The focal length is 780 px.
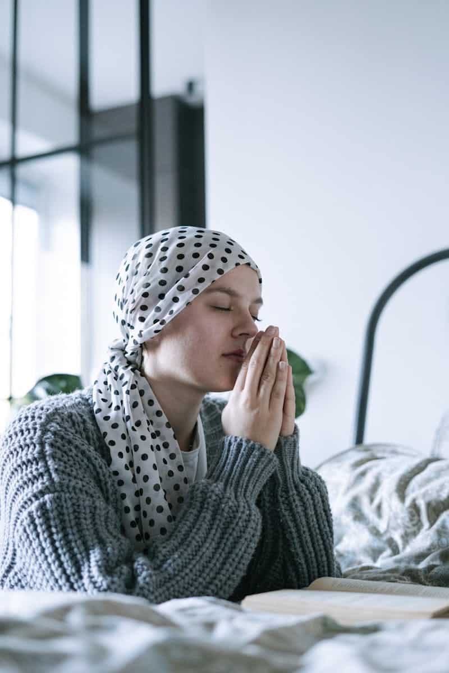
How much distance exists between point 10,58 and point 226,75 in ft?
3.35

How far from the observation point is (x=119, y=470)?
1.20 metres

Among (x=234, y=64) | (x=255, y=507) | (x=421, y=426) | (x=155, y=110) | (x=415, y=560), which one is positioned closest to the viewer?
(x=255, y=507)

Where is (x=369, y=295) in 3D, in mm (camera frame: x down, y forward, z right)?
(-128, 2441, 454)

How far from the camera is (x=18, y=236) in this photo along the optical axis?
3.17 m

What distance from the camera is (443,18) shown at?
2408mm

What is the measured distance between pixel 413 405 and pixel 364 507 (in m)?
0.71

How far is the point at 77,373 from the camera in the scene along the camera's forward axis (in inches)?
125

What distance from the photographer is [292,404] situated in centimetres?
134

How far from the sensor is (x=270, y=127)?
2701 millimetres

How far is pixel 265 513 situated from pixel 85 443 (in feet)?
1.11

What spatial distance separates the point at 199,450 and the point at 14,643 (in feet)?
2.80

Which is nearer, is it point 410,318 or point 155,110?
point 410,318

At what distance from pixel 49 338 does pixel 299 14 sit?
1.57 meters

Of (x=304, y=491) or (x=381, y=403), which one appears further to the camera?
(x=381, y=403)

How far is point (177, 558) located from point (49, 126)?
2.62 m

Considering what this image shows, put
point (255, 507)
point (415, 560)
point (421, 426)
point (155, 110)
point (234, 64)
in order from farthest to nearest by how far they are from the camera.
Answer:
point (155, 110) > point (234, 64) > point (421, 426) > point (415, 560) > point (255, 507)

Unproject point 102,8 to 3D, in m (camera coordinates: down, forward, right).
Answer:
(-1.35, 3.20, -0.50)

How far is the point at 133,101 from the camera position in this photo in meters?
3.28

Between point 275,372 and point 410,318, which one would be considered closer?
point 275,372

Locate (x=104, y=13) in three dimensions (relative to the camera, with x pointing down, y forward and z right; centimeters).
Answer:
(-133, 320, -49)

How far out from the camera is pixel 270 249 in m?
2.64

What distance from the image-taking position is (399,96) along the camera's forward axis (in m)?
2.45
